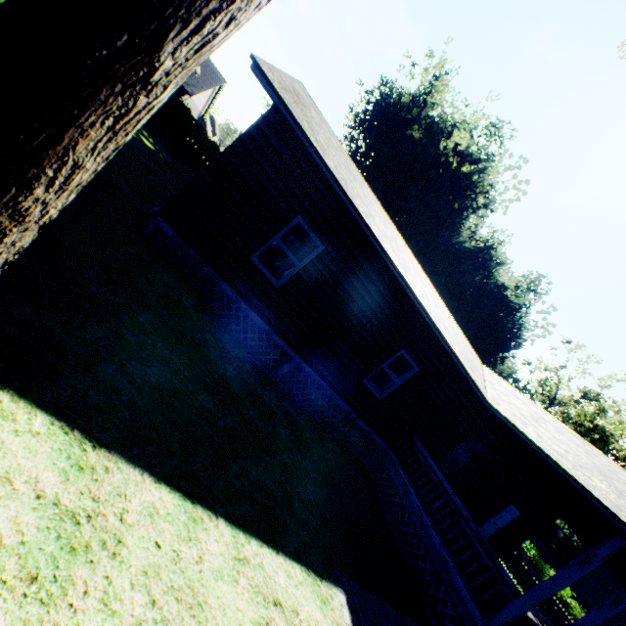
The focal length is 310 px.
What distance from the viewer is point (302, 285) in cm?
821

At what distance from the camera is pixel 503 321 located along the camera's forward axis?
40.5 meters

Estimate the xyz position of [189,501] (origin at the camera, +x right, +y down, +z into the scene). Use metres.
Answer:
(-1.53, 2.33, 3.87)

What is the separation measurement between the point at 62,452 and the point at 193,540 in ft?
5.61

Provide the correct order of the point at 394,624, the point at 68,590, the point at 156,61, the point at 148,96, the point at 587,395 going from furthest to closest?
the point at 587,395
the point at 394,624
the point at 68,590
the point at 148,96
the point at 156,61

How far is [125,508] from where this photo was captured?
3.17m

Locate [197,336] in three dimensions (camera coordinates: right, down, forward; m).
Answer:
(-2.54, 0.53, 6.87)

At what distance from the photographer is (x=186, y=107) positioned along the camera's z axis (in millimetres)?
20828

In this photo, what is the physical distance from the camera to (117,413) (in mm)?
3879

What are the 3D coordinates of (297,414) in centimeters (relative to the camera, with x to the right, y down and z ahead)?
(-44, 291, 900)

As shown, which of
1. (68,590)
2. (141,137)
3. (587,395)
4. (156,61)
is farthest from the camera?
(587,395)

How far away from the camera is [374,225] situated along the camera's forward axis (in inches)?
292

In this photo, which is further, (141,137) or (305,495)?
(141,137)

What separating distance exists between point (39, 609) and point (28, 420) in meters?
1.54

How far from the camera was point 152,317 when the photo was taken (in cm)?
605

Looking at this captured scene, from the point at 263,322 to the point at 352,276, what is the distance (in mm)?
2673

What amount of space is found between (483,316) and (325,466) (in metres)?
40.6

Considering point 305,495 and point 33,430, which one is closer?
point 33,430

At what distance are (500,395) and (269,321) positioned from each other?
28.3 ft

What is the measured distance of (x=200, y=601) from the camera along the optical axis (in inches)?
124

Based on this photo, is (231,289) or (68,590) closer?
(68,590)

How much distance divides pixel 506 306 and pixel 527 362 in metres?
12.1

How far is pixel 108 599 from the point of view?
256cm
